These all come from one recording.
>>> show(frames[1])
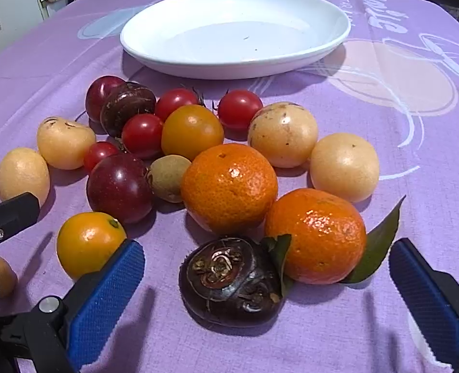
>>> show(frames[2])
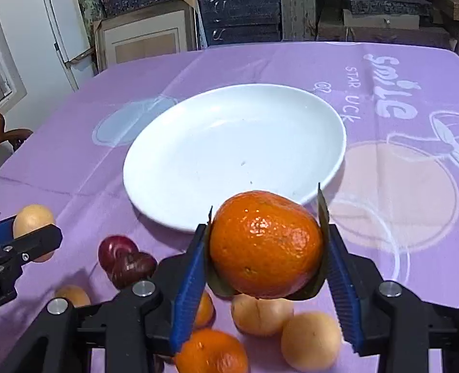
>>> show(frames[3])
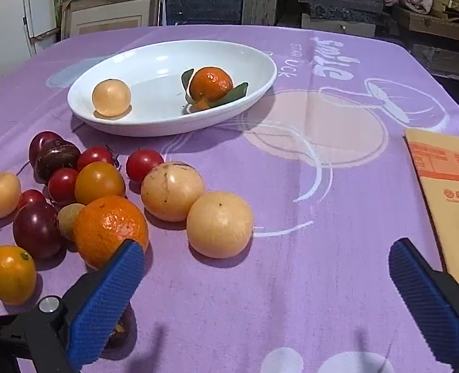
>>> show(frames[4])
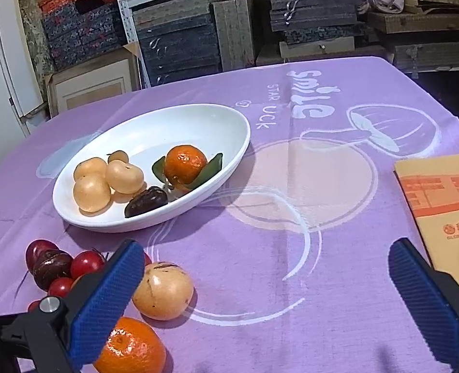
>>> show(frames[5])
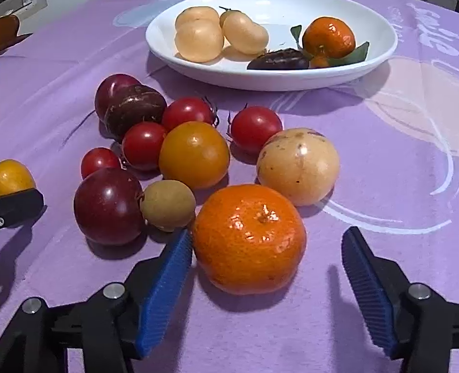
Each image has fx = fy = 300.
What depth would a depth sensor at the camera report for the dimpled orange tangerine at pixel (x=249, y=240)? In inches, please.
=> 4.3 in
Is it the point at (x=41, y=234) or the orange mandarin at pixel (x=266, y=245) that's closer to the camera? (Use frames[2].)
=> the orange mandarin at pixel (x=266, y=245)
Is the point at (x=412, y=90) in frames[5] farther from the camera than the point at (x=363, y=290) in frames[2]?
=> yes
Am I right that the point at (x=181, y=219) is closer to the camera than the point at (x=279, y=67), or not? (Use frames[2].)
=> yes
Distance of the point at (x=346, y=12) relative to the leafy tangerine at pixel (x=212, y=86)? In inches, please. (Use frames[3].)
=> 47.4 in
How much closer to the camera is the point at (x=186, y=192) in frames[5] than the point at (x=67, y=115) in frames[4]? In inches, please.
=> 24.2 in
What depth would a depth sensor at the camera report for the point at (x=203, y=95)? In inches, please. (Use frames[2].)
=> 16.8 in
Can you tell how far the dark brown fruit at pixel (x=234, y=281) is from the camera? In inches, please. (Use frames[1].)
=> 4.8 in
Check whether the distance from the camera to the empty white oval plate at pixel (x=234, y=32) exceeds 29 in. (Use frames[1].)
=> no
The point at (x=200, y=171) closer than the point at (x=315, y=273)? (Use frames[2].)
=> no
